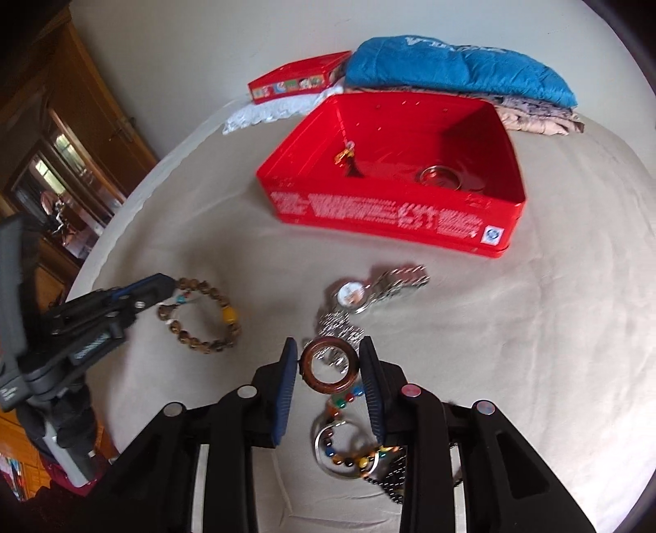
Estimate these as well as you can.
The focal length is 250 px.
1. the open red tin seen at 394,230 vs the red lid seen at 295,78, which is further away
The red lid.
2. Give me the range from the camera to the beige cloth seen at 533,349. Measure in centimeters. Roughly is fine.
14 centimeters.
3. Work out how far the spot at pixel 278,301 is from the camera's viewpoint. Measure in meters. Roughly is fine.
0.23 meters.
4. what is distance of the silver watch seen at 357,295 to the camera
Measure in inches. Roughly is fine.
8 inches.
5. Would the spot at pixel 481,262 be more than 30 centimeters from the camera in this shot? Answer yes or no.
No.
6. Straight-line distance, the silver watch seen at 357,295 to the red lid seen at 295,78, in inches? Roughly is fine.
22 inches.
